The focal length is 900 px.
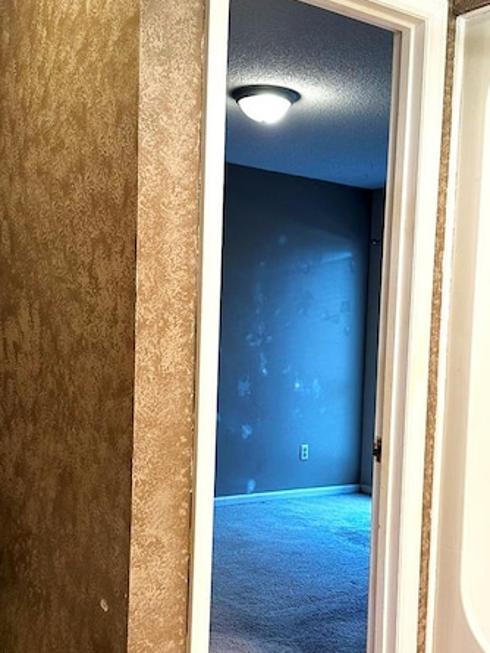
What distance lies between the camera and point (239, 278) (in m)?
6.51

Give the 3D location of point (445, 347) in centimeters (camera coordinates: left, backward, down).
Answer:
(-54, -240, 6)

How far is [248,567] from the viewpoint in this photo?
15.3ft

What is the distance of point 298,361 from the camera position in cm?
686

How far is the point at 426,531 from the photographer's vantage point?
2.40 metres

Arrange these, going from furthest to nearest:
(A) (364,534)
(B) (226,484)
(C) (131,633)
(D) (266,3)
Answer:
1. (B) (226,484)
2. (A) (364,534)
3. (D) (266,3)
4. (C) (131,633)

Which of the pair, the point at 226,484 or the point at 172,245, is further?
the point at 226,484

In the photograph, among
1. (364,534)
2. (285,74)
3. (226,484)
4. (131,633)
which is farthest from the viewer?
(226,484)

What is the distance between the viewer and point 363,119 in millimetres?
5169

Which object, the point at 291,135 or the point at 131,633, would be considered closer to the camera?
the point at 131,633

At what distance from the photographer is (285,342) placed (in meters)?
6.77

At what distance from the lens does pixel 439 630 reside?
7.79 feet

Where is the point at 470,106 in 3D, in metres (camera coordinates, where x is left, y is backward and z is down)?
(-0.59, -2.38, -0.57)

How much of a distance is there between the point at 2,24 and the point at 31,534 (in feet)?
4.40

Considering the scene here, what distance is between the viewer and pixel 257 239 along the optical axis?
6609mm

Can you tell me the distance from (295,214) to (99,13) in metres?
4.89

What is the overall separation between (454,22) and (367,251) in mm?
4916

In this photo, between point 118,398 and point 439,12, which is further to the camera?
point 439,12

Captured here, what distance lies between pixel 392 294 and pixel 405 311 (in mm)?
66

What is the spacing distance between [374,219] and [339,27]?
3.66 m

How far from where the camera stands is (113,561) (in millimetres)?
1925

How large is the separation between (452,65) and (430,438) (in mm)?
980

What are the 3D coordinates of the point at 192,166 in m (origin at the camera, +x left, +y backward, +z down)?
(0.11, -1.95, -0.34)
